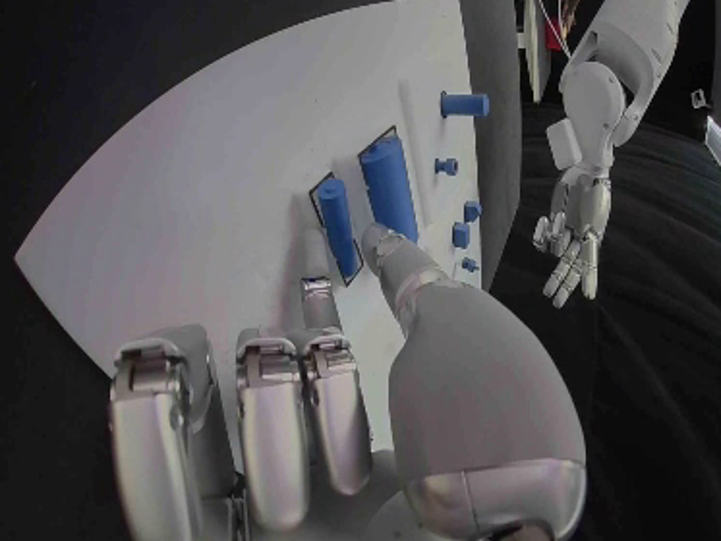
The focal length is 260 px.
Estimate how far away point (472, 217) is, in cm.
31.3
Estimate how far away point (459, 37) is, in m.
0.234
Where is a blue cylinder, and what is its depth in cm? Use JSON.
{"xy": [383, 163], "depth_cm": 14.2}
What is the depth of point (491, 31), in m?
0.322
